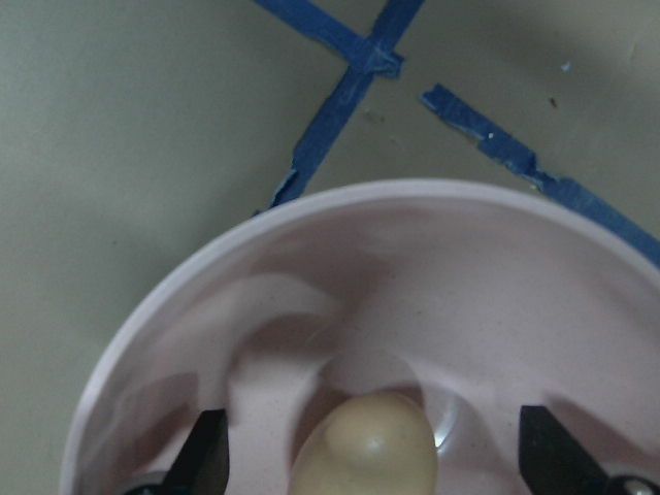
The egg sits 2 centimetres from the gripper's fingertips.
